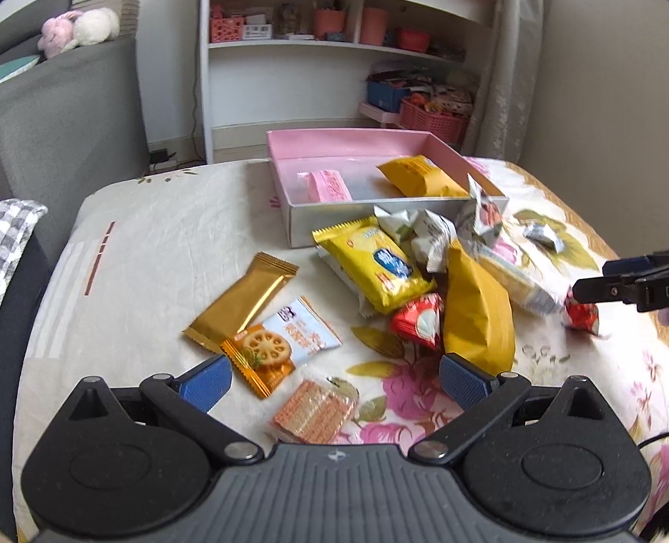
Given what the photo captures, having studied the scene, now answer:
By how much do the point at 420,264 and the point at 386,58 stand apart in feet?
4.067

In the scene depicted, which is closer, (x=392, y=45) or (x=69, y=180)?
(x=69, y=180)

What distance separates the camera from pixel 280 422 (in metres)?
0.166

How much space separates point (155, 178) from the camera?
37.6 cm

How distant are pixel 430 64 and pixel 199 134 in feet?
3.093

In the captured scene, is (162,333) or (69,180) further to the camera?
(69,180)

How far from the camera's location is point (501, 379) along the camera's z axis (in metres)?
0.090

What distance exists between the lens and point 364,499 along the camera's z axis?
0.045 m

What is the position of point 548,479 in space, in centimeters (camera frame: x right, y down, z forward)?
(4.1, 3.9, 4.1)

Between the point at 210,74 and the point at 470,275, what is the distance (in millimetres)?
1160

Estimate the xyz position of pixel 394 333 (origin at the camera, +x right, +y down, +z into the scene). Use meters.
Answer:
(0.046, 0.047, 0.240)

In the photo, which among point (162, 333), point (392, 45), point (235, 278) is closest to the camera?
point (162, 333)

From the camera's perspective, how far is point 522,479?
0.044 m

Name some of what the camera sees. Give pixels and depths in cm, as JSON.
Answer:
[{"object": "yellow biscuit pack", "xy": [376, 264], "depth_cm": 24.3}, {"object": "plain yellow pouch", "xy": [476, 315], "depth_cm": 19.9}, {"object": "pink packet", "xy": [332, 186], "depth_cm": 33.0}, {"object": "orange wafer pack", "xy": [314, 411], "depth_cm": 17.3}, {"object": "lotus-chip packet", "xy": [281, 343], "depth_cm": 21.0}, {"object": "yellow packet", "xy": [419, 175], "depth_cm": 34.4}]

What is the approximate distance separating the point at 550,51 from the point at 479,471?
124.7 cm

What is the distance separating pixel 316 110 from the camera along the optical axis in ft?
4.003

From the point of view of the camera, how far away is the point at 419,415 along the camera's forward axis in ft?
0.634

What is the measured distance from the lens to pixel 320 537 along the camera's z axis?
0.037 metres
